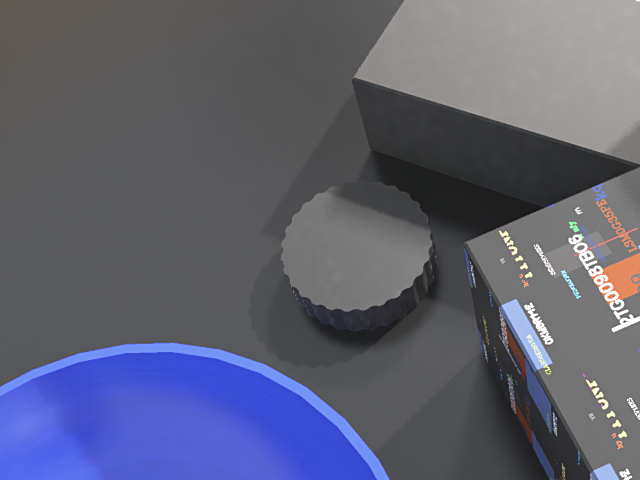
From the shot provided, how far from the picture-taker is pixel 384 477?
0.940 feet

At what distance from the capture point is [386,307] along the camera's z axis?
1.150 ft

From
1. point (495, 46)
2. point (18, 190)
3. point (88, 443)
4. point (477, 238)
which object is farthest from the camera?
point (18, 190)

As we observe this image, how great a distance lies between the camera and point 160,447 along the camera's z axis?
0.335m

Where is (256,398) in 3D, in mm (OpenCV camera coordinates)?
(-19, 49, 318)

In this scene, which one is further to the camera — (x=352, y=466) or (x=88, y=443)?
(x=88, y=443)

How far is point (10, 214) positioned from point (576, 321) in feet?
0.812

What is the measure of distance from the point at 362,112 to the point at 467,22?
49 millimetres

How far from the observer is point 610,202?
288 millimetres

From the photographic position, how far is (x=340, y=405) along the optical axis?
34.8 centimetres

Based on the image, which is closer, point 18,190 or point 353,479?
point 353,479

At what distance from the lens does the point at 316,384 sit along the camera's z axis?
1.160 ft

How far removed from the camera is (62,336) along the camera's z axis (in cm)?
38.5

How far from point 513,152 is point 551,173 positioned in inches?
0.58

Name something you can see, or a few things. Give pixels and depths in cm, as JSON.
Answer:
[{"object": "cap", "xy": [359, 255], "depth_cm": 36.0}]

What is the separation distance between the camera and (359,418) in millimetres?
344

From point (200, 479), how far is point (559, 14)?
0.657 ft

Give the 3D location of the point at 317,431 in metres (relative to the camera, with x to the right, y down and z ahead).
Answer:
(-0.001, 0.056, 0.306)
